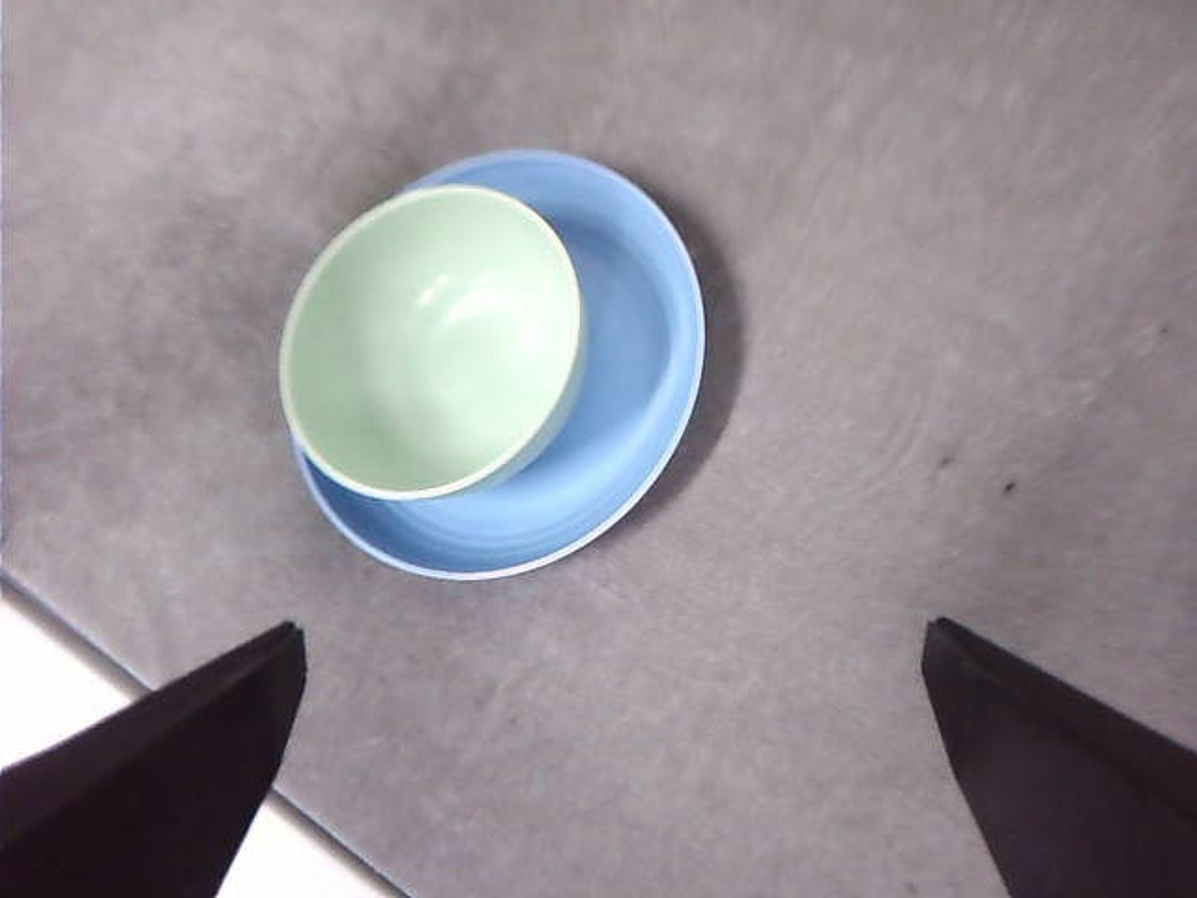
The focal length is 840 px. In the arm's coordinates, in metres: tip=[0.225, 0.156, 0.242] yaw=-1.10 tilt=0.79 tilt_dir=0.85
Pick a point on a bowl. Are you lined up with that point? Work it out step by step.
Bowl: pixel (432, 337)
Where the gripper would land, going straight down: (814, 716)
Error right in the image ≈ -0.166 m
Error up in the image ≈ 0.173 m
Image right, in the arm's axes = (cos(yaw), sin(yaw)) = (cos(-1.10), sin(-1.10)) = (0.454, -0.891)
Image up, in the arm's axes = (-sin(yaw), cos(yaw)) = (0.891, 0.454)
Move = error right × image right + error up × image up = -0.166 × (0.454, -0.891) + 0.173 × (0.891, 0.454) = (0.079, 0.226) m
New position = tip + move = (0.225, 0.156) + (0.079, 0.226) = (0.304, 0.382) m
Distance to move = √(0.079² + 0.226²) = 0.239 m
Lined up (within 0.02 m)? 0.239 ≥ 0.02, so no
